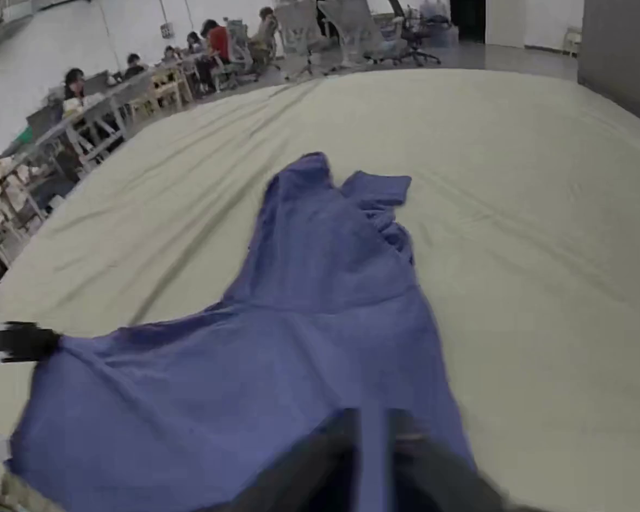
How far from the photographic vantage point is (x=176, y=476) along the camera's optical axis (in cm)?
19.4

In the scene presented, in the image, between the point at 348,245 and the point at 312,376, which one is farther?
the point at 348,245

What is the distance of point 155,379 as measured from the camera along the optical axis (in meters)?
0.266

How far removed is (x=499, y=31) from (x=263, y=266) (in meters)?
7.479

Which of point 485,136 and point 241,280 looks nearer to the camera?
point 241,280

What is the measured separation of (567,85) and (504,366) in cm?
122.7

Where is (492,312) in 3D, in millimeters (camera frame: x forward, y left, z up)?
(246, -156, -50)

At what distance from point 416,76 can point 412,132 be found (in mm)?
580

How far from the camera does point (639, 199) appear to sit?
0.974ft

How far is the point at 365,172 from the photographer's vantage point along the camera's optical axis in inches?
18.41

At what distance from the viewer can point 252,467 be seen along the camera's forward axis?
19.3 centimetres

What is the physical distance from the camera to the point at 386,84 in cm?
88.9

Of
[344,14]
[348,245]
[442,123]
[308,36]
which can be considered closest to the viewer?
[348,245]

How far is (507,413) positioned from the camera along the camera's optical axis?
0.591 ft

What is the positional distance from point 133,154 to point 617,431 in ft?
4.391

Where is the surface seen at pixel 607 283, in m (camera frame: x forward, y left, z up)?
(0.225, -0.298, -0.024)

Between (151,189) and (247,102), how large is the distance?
56.0 cm

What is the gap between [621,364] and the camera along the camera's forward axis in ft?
0.544

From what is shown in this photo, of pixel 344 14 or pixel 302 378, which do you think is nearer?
pixel 302 378

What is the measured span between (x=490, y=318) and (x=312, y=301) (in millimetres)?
165

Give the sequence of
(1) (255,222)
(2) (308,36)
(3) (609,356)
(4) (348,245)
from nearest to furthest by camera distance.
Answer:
1. (3) (609,356)
2. (4) (348,245)
3. (1) (255,222)
4. (2) (308,36)

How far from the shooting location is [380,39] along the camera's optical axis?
239.8 cm

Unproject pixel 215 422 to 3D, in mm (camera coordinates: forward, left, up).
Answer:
(227, 93, -135)
